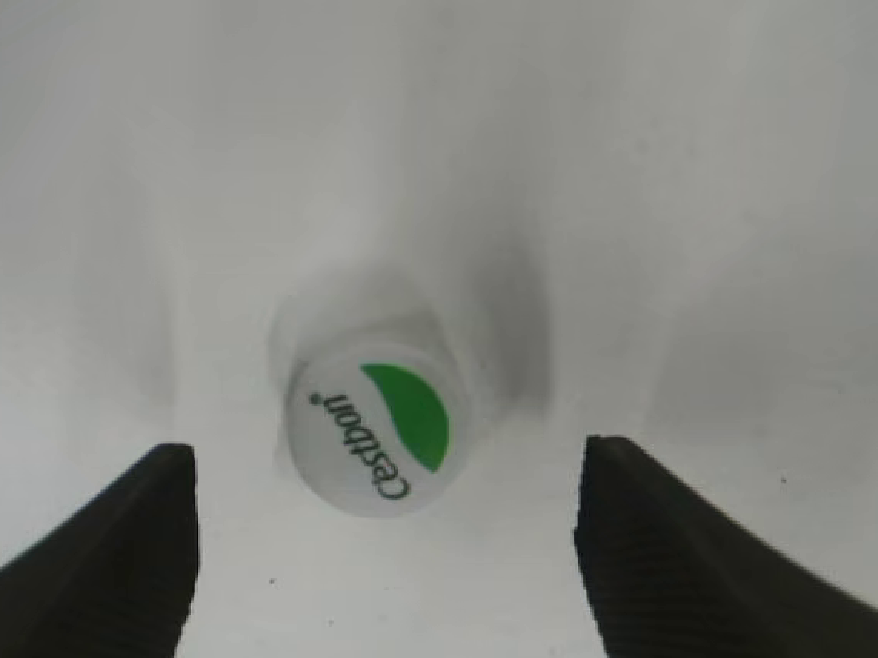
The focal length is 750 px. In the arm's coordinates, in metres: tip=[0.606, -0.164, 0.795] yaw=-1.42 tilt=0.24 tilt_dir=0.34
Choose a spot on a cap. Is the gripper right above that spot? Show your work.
Cap: pixel (372, 415)
Going straight down, the gripper lands at: (391, 499)
Error right in the picture: about -0.003 m
Error up in the picture: about 0.015 m
Picture right, in the arm's axes = (cos(yaw), sin(yaw)) = (cos(-1.42), sin(-1.42)) = (0.150, -0.989)
Picture up, in the arm's axes = (-sin(yaw), cos(yaw)) = (0.989, 0.150)
Move = error right * picture right + error up * picture up = -0.003 * (0.150, -0.989) + 0.015 * (0.989, 0.150) = (0.014, 0.005) m
Goal = tip + move = (0.606, -0.164) + (0.014, 0.005) = (0.620, -0.159) m
Length of the move = sqrt(0.014^2 + 0.005^2) = 0.015 m
Lined up (within 0.02 m)? 0.015 < 0.02, so yes
